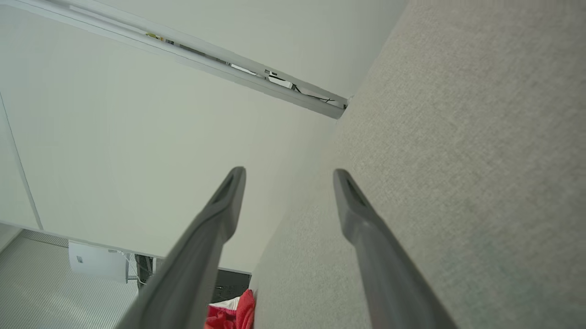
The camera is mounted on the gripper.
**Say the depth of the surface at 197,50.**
About 605 millimeters

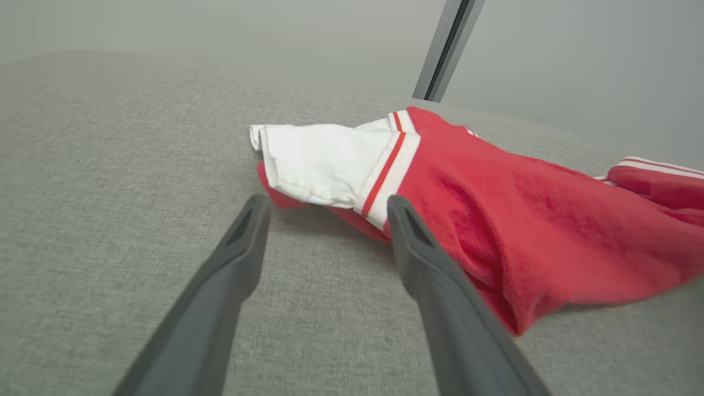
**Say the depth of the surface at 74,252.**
About 146 millimeters

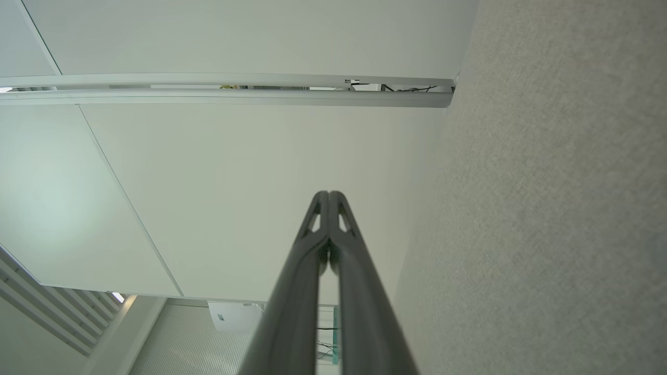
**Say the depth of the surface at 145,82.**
About 672 millimeters

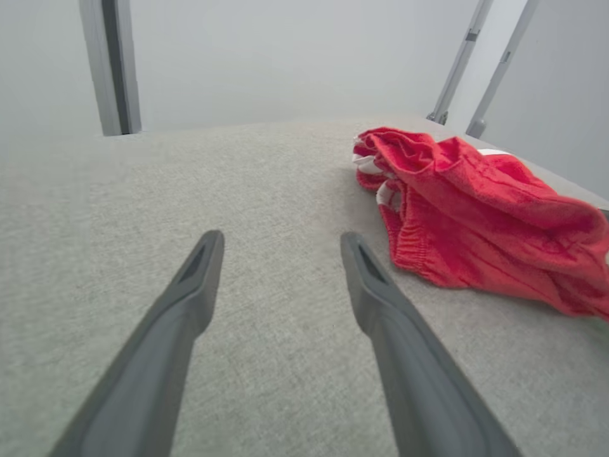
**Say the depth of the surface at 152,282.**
About 158 millimeters

